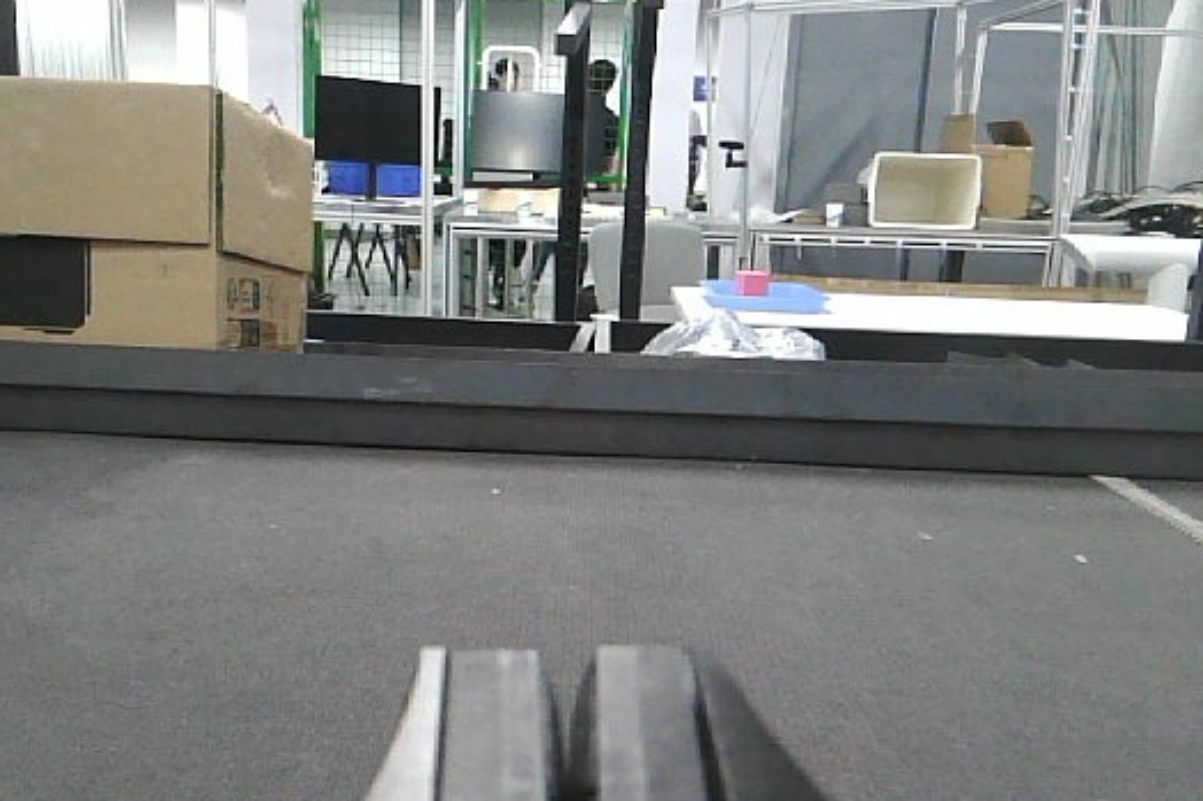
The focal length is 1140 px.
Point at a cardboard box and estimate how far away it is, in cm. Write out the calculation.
Location: (143, 203)
Opposite edges: (63, 341), (74, 84)
Size in pixels = √((74 - 63)² + (341 - 84)²) = 257 px
Physical size ≈ 21.1 cm
Depth = focal length · physical size / size in pixels = 1140 · 21.1 / 257 = 93.6 cm
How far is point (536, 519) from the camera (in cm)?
77.6
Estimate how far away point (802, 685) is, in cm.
54.0
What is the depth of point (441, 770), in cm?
9.5
